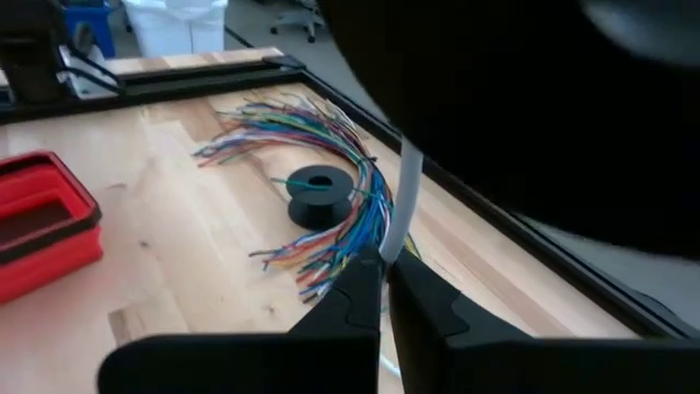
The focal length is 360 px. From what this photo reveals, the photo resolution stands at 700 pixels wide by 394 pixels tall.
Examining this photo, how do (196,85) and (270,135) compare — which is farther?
(196,85)

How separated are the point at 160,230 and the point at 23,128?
0.258 m

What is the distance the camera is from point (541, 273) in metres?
0.350

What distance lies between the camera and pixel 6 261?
232mm

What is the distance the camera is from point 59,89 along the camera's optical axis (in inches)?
17.22

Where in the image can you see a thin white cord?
(407, 197)

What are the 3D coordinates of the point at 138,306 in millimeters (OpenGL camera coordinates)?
(-162, -82, -265)

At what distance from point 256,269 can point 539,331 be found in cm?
24.7

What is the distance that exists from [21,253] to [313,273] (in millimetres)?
205

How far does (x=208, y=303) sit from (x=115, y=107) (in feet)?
1.162

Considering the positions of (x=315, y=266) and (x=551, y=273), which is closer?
(x=315, y=266)

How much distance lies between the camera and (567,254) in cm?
34.9

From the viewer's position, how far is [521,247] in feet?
1.227

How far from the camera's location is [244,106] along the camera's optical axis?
0.523 m

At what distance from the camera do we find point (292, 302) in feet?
0.939

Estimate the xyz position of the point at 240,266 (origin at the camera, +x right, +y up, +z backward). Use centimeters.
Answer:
(-9.7, -5.9, -30.6)

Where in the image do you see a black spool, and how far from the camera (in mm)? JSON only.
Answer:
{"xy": [318, 192], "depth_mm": 344}

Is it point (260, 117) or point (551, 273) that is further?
point (260, 117)

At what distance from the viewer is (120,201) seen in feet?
1.136
